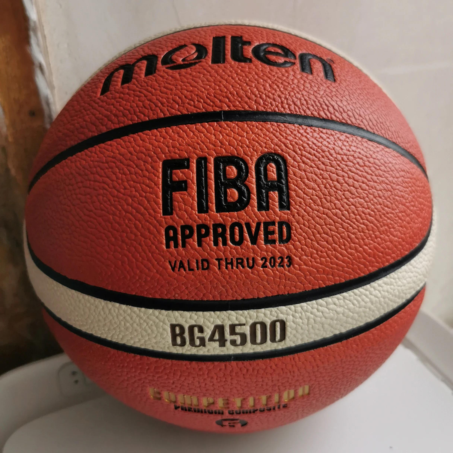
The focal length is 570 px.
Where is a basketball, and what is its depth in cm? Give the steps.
Position in the image: (230, 227)
Endpoints: (30, 275), (427, 180)
Span in the image = sqrt((427 - 30)^2 + (275 - 180)^2) = 408 px
Actual span: about 23.8 cm
Distance = focal length * actual span / span in the image = 570 * 23.8 / 408 = 33.2 cm
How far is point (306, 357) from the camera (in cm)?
33.6
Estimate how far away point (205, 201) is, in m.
0.315
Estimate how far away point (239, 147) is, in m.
0.319
